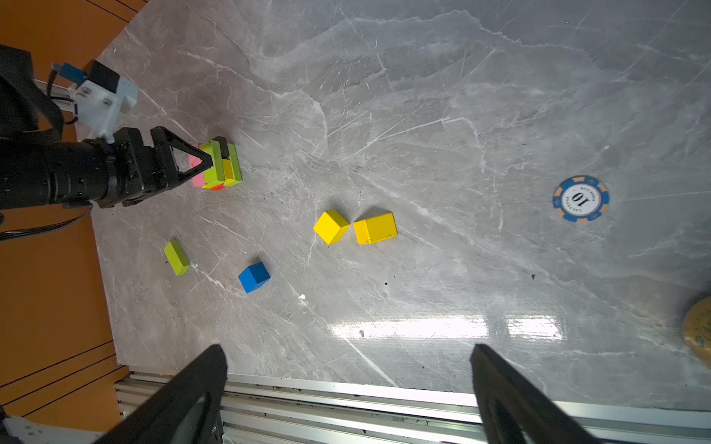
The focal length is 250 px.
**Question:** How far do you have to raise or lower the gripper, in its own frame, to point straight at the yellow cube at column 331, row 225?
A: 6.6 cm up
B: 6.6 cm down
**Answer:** B

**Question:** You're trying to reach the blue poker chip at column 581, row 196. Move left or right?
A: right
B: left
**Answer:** A

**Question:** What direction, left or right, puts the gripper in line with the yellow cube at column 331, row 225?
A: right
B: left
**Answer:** B

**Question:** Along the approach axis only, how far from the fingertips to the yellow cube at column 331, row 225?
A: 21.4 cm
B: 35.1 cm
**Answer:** A

